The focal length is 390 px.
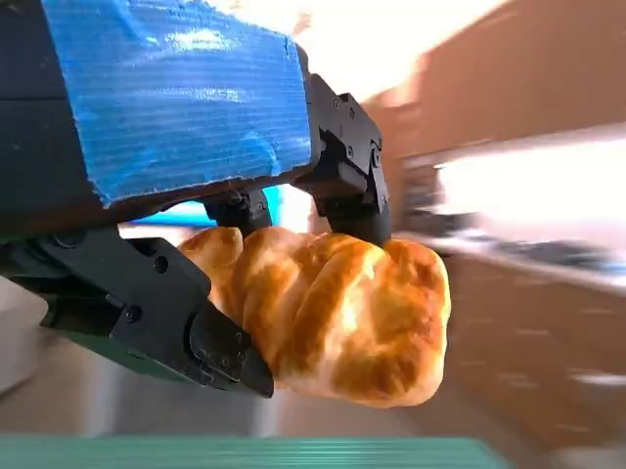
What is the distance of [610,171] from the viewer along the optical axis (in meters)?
1.839

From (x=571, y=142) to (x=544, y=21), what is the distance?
750 mm

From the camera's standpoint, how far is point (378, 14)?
3.006m

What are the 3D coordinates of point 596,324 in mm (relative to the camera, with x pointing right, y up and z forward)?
(1155, -358, 1542)

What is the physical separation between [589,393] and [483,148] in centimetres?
162.4

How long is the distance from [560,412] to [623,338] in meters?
0.419

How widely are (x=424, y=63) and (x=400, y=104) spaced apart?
1.142 ft

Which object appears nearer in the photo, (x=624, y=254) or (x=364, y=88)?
(x=624, y=254)

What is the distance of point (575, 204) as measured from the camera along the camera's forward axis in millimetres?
1983

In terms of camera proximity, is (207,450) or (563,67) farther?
(563,67)

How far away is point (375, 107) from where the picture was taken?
10.662 feet

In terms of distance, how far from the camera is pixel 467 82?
8.890ft

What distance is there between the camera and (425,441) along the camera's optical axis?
0.499 meters

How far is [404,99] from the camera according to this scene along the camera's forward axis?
3.108m

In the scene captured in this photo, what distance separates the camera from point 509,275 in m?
1.997

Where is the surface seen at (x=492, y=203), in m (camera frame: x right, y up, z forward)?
(1.178, 0.217, 2.491)

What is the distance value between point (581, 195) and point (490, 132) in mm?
762

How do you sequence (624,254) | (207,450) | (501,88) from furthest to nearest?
(501,88) → (624,254) → (207,450)

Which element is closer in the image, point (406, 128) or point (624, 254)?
point (624, 254)

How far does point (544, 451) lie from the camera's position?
165.7 centimetres

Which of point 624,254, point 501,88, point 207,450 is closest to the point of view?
point 207,450

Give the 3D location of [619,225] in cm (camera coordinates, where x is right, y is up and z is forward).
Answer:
(143.5, 5.5, 177.0)

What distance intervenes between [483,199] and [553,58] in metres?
0.893
